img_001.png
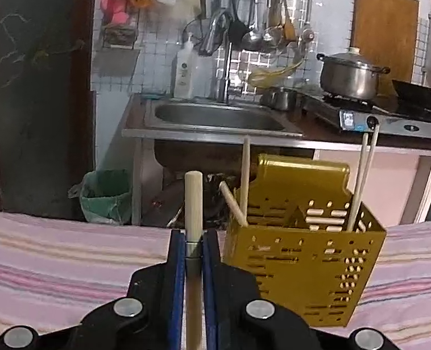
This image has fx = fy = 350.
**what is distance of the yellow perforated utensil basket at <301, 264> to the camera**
About 32 cm from the camera.

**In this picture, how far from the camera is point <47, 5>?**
About 130 cm from the camera.

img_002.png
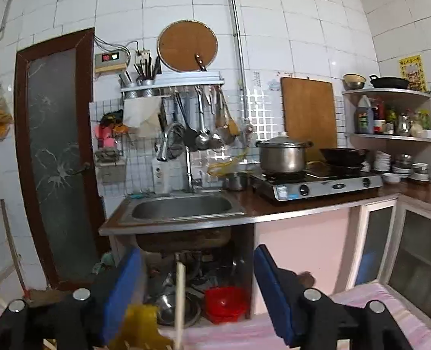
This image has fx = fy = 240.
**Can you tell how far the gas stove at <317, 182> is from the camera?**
Somewhere near 103 cm.

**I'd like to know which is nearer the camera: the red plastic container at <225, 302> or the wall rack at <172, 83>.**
Looks like the red plastic container.

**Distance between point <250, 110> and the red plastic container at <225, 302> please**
My estimate is 111 cm.

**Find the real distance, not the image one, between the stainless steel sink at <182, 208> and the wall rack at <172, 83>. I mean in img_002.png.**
Best guess: 71 cm.

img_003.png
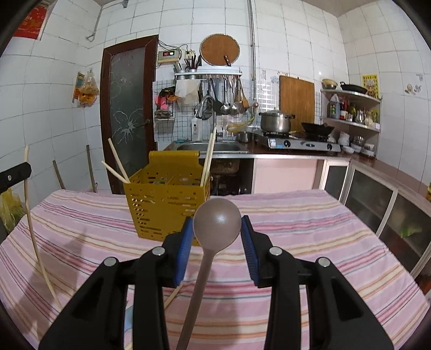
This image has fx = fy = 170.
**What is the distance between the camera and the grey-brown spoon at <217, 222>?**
Maybe 12 cm.

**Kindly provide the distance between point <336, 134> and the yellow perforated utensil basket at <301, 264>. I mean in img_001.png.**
I get 97 cm.

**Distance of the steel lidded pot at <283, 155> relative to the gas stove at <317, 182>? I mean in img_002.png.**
roughly 21 cm

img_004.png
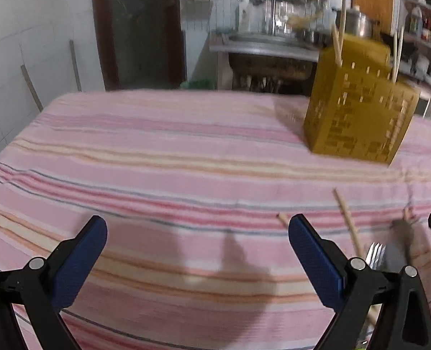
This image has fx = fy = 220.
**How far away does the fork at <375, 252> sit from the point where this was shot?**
It's roughly 17 cm from the lens.

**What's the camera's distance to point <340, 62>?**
The depth is 20 cm.

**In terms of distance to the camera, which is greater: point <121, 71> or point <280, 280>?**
I think point <121, 71>.

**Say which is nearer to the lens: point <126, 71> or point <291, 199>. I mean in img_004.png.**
Point <291, 199> is the nearer one.

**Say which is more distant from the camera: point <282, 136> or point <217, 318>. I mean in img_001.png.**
That would be point <282, 136>.

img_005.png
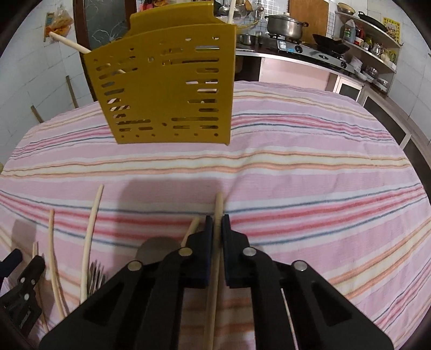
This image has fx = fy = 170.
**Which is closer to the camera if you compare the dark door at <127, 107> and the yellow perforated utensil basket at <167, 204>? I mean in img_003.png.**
The yellow perforated utensil basket sits closer.

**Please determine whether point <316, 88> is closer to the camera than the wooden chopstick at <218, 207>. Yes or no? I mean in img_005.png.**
No.

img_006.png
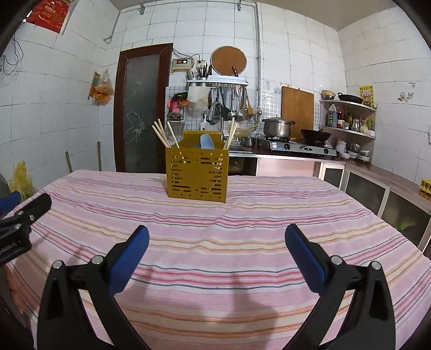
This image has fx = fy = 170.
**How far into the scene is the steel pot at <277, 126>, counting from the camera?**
125 cm, roughly.

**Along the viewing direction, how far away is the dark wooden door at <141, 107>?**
I'd say 154 cm.

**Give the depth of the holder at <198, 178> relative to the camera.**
Looks like 40 cm.

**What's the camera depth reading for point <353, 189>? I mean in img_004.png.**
The camera is 23 cm from point <353, 189>.

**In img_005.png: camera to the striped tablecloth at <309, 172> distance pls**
Approximately 15 cm.

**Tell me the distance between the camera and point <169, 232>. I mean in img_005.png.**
That's 12 cm.

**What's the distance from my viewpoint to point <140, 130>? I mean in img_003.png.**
Its depth is about 148 cm.

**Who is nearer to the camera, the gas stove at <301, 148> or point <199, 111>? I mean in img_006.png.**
The closer one is the gas stove at <301, 148>.

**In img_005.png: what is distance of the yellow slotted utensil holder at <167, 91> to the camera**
14 cm, roughly.

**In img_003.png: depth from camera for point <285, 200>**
43 cm or so.

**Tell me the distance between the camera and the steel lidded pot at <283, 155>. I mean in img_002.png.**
Somewhere near 108 cm.

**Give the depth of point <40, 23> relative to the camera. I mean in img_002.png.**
The depth is 108 cm.

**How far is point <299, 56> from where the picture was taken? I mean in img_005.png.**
About 72 cm from the camera.

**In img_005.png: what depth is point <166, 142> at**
That's 19 cm.

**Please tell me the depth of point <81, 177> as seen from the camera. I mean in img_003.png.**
Depth: 136 cm.

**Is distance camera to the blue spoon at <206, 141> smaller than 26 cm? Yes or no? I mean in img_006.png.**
No.

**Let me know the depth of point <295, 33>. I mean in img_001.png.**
I'd say 144 cm.

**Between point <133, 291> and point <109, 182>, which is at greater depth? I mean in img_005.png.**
Point <109, 182> is further.

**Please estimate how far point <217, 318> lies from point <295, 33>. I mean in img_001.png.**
It comes to 156 cm.

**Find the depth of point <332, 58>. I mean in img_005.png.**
I'd estimate 70 cm.

